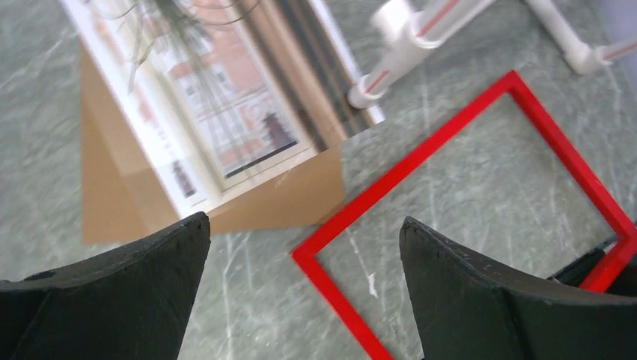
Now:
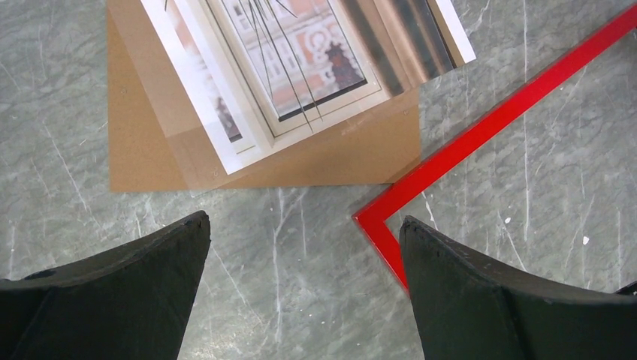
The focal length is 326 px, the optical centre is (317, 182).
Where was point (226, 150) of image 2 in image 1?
[182, 203]
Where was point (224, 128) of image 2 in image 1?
[180, 186]
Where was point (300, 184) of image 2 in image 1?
[244, 229]
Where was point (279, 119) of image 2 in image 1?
[226, 177]
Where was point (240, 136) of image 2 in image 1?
[193, 192]
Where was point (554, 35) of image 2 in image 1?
[448, 99]
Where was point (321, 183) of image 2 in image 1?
[262, 227]
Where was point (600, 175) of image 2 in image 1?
[492, 207]
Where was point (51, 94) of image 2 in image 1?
[31, 165]
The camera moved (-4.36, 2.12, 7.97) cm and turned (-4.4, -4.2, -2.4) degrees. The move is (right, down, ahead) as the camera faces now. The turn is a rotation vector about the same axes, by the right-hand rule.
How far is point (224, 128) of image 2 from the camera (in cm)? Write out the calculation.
Same point in image 1: (180, 186)
Lens distortion: small
With the camera's turn undone = (180, 186) rotated by (4.4, 4.2, 2.4) degrees = (207, 156)
Disparity in y = 156 - 128 = 28 px
Pixels from centre = 156 - 182 = -26 px
Depth = (focal length · move down - pixels from centre · move ahead) / disparity = (326 · 2.12 - (-26) · 7.97) / 28 = (691.12 - (-207.22)) / 28 = 898.34 / 28 = 32.1 cm
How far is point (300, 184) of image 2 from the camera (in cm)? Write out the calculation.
Same point in image 1: (244, 229)
Lens distortion: small
With the camera's turn undone = (244, 229) rotated by (4.4, 4.2, 2.4) degrees = (268, 201)
Disparity in x = 268 - 300 = -32 px
Pixels from centre = 268 - 317 = -49 px
Depth = (focal length · move right - pixels from centre · move ahead) / disparity = (326 · (-4.36) - (-49) · 7.97) / (-32) = (-1421.36 - (-390.53)) / (-32) = -1030.83 / (-32) = 32.2 cm
